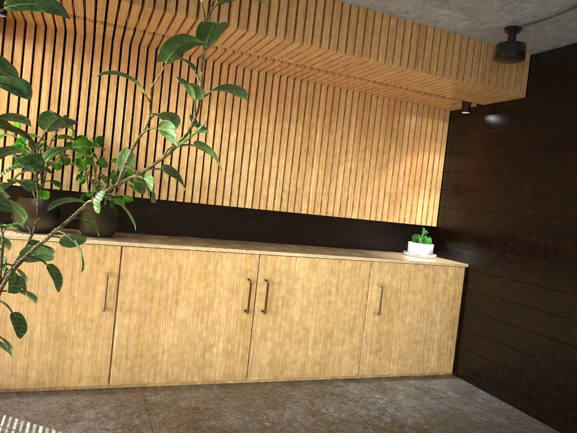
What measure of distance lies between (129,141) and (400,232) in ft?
11.0

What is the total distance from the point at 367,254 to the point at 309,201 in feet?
2.82

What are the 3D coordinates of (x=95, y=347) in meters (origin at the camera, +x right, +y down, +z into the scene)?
(-1.62, 1.10, 4.20)

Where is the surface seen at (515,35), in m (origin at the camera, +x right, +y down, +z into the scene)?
(1.99, -1.59, 4.39)

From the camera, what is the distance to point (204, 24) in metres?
2.22

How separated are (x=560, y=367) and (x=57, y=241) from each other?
445 cm

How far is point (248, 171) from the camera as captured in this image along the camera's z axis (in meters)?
5.25

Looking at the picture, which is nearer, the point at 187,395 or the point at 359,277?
the point at 187,395

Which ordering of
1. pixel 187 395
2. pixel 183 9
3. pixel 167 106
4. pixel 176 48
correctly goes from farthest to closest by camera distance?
pixel 167 106 > pixel 187 395 > pixel 183 9 > pixel 176 48

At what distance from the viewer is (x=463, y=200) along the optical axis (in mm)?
5771

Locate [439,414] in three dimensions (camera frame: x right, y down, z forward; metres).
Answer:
(1.36, 1.78, 4.50)

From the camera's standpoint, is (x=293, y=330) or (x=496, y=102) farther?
(x=496, y=102)

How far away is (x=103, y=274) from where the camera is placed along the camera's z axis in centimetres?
419

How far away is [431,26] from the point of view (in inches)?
180

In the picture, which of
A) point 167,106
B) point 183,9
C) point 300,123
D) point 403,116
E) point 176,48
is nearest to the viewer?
point 176,48

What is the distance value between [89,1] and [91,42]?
97cm

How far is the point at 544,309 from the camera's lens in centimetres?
465

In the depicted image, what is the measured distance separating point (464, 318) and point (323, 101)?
9.44 feet

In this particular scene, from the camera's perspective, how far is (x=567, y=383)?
4368 millimetres

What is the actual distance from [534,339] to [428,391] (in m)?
1.14

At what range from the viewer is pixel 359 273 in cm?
511

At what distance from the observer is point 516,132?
5137 millimetres

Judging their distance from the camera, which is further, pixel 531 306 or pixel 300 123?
pixel 300 123
